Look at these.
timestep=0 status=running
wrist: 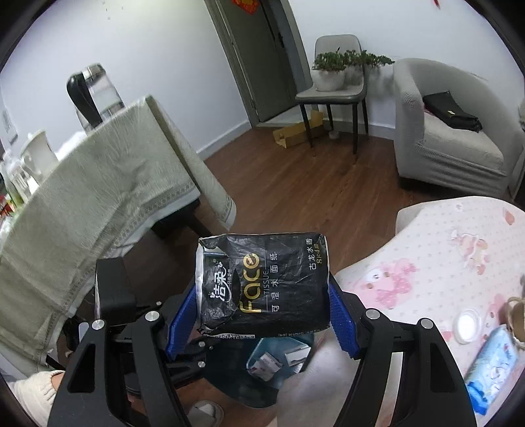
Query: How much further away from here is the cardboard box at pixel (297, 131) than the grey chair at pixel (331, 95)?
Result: 60.0 cm
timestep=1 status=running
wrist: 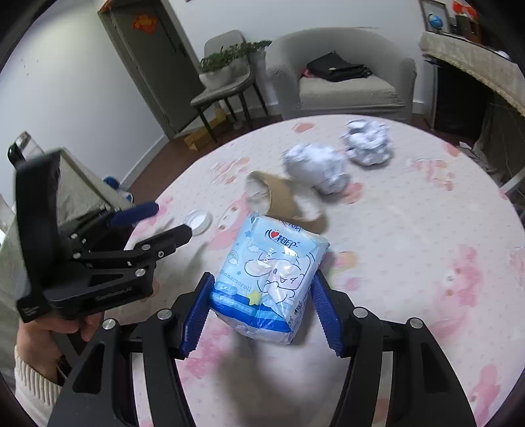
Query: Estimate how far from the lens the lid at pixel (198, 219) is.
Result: 21.1 cm
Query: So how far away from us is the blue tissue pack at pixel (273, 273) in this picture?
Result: 10.5 cm
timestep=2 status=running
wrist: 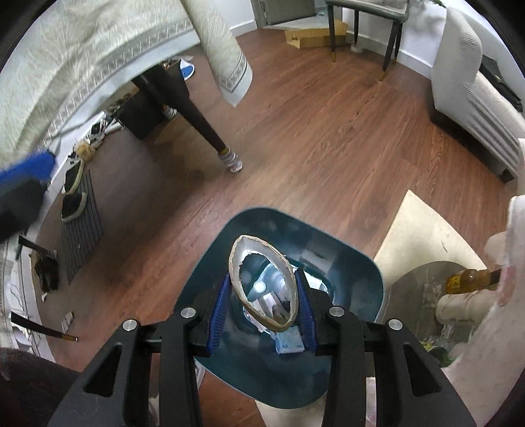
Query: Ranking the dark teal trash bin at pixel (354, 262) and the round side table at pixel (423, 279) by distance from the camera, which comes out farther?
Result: the round side table
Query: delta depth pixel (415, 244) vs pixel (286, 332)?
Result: 6.2 cm
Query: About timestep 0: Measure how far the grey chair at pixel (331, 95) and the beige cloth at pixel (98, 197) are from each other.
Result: 115.2 cm
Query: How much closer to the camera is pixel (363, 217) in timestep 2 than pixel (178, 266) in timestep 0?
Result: 44.8 cm
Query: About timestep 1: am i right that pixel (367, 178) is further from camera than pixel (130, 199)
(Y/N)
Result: N
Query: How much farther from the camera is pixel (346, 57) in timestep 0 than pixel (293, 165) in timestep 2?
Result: 19.4 cm
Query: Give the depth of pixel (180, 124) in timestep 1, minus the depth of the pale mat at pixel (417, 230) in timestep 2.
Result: 169.8 cm
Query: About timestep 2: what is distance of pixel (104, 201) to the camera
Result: 72.4 cm
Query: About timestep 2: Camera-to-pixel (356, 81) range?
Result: 73.3 cm
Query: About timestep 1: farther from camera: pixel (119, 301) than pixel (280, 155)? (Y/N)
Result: N
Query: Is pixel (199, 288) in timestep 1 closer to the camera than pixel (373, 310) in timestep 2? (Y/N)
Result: Y
